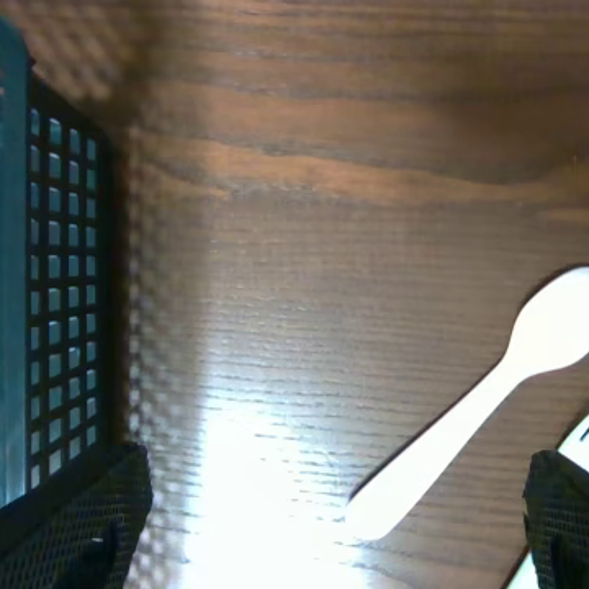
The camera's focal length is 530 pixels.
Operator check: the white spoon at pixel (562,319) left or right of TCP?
In this image, the white spoon at pixel (562,319) sits on the gripper's right.
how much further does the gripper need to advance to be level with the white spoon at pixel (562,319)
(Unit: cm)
The white spoon at pixel (562,319) lies ahead of the gripper tips, along the gripper axis, by 13.5 cm.
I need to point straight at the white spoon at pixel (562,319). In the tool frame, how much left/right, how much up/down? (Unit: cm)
The in-plane displacement from the gripper axis to the white spoon at pixel (562,319) amounts to 9.9 cm to the right and 3.6 cm down.
